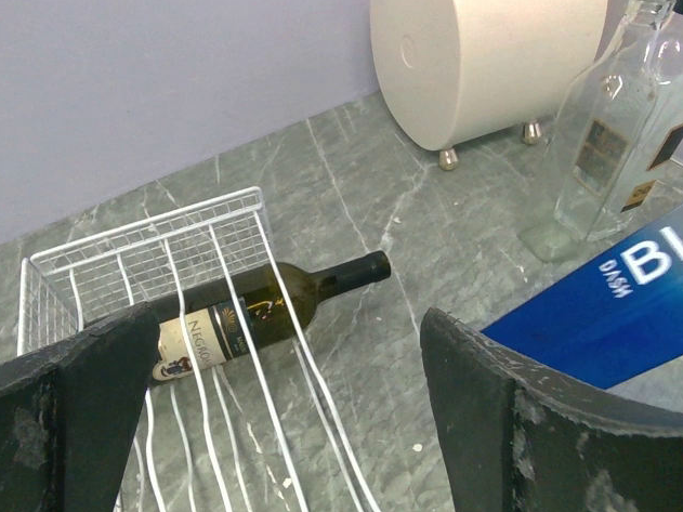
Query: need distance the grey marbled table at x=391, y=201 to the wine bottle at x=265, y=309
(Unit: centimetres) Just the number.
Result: 24.7
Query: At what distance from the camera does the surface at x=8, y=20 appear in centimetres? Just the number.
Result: 45.0
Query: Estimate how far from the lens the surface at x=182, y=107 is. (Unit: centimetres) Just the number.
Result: 60.4
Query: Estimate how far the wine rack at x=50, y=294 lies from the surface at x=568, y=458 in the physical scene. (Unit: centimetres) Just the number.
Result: 42.1
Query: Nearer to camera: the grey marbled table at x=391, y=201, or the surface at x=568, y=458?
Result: surface at x=568, y=458
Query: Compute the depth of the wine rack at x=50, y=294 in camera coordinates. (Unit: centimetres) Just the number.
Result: 38.1
